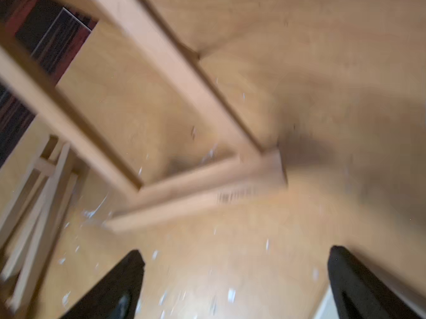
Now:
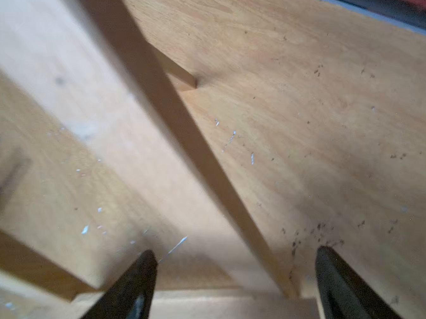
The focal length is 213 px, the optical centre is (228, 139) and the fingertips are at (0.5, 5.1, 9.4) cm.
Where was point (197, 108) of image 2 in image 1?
[201, 73]
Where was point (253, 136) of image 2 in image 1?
[243, 81]
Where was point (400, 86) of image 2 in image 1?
[351, 11]
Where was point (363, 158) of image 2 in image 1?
[323, 72]
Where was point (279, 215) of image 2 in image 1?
[265, 128]
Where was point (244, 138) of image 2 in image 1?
[237, 84]
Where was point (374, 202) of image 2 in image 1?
[332, 100]
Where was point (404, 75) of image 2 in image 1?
[353, 2]
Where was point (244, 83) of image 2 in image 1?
[233, 47]
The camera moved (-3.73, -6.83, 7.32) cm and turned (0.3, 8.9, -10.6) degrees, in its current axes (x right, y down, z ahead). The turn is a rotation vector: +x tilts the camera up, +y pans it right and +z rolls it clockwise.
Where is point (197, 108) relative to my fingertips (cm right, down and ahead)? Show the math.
Match in image 1: (201, 73)
Lens distortion: small, but non-square pixels can throw off triangulation
Depth: about 24.1 cm
Right of the camera: about -3.6 cm
Down from the camera: about -3.3 cm
From the fingertips = (right, down, depth) - fingertips = (-3.6, -3.3, 24.1) - (0.5, 5.1, 9.4) = (-4.1, -8.4, 14.7) cm
Would the fingertips close on that exact spot? no
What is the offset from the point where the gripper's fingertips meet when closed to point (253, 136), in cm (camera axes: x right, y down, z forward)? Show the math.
Match in image 1: (243, 81)
Lens distortion: small, but non-square pixels can throw off triangulation
Depth: about 21.5 cm
Right of the camera = (x - centre x) * depth / focal length = (253 - 228) * 21.5 / 213 = 2.5 cm
Down from the camera = (y - centre y) * depth / focal length = (136 - 139) * 21.5 / 213 = -0.3 cm
From the fingertips = (right, down, depth) - fingertips = (2.5, -0.3, 21.5) - (0.5, 5.1, 9.4) = (2.0, -5.4, 12.1) cm
Would the fingertips close on that exact spot? no
